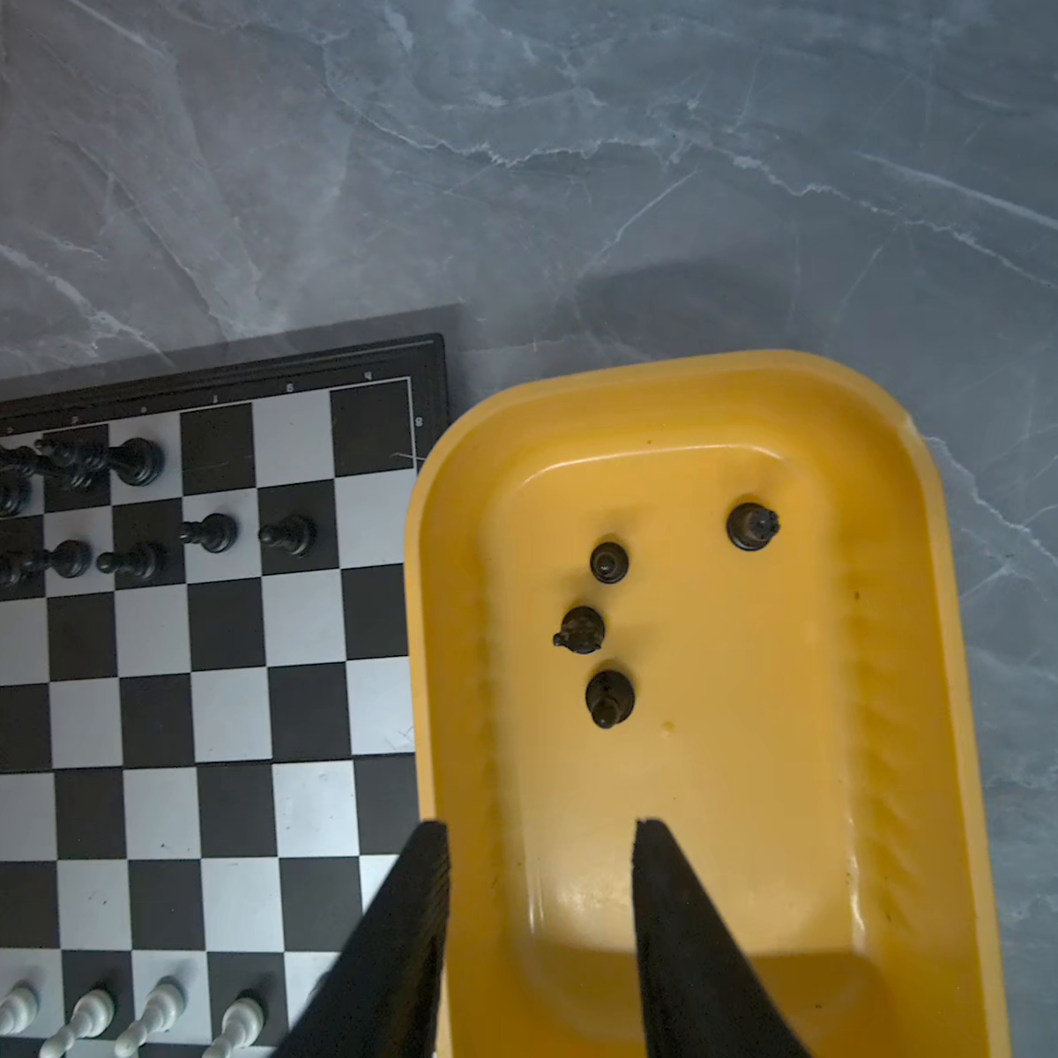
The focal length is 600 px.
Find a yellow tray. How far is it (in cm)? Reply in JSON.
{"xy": [796, 740], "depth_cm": 23.1}
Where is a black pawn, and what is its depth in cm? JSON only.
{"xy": [214, 534], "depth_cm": 24.5}
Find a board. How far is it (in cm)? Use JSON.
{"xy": [131, 765], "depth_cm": 25.8}
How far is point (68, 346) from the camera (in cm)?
29.8
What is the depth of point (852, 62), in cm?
24.3
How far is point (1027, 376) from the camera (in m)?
0.227
